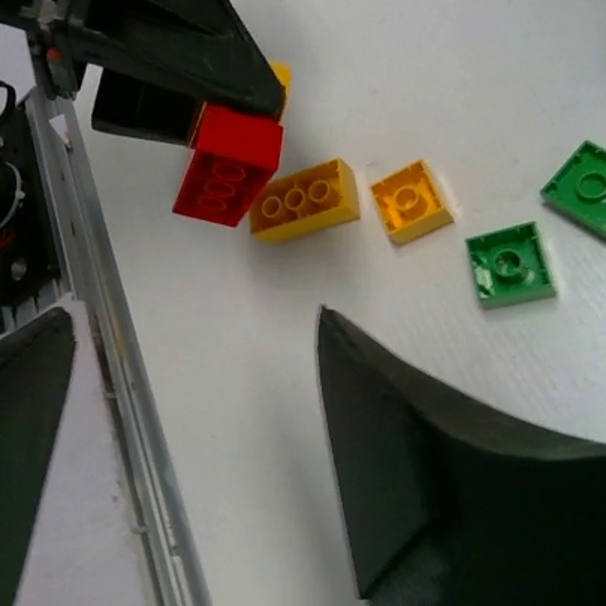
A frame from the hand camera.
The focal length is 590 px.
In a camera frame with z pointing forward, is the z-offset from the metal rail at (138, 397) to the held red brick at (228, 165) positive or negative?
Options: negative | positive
negative

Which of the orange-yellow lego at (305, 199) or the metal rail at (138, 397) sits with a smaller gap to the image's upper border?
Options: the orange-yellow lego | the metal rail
the orange-yellow lego

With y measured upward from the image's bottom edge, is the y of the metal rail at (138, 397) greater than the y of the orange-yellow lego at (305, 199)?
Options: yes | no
no

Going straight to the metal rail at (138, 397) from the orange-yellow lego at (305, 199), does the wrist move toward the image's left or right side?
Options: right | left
left

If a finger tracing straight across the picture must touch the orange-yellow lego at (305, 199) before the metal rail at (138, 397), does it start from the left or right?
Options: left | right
right

